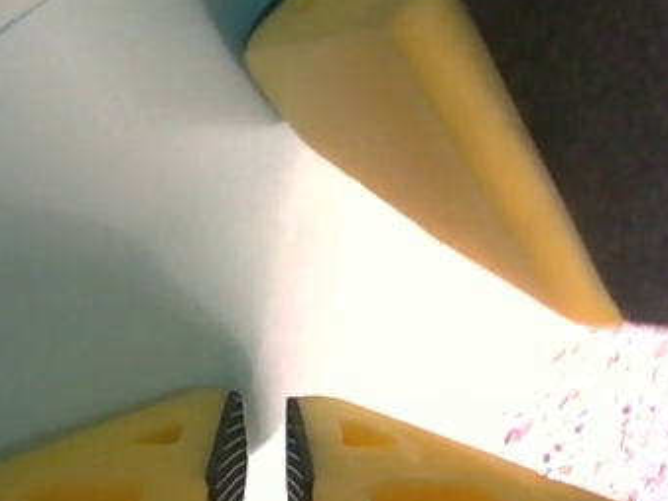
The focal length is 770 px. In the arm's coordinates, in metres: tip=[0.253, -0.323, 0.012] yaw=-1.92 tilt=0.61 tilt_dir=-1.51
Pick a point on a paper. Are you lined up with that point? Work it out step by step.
Paper: at (14, 73)
Spot straight below the gripper: (247, 421)
Error right in the picture ≈ -0.025 m
Error up in the picture ≈ 0.046 m
Picture right, in the arm's axes = (cos(yaw), sin(yaw)) = (cos(-1.92), sin(-1.92)) = (-0.342, -0.940)
Picture up, in the arm's axes = (-sin(yaw), cos(yaw)) = (0.940, -0.342)
Move = error right · picture right + error up · picture up = -0.025 · (-0.342, -0.940) + 0.046 · (0.940, -0.342) = (0.052, 0.008) m
Target = tip + move = (0.253, -0.323) + (0.052, 0.008) = (0.305, -0.315) m
Length of the move = √(0.052² + 0.008²) = 0.053 m
Lined up (within 0.02 m)? 0.053 ≥ 0.02, so no
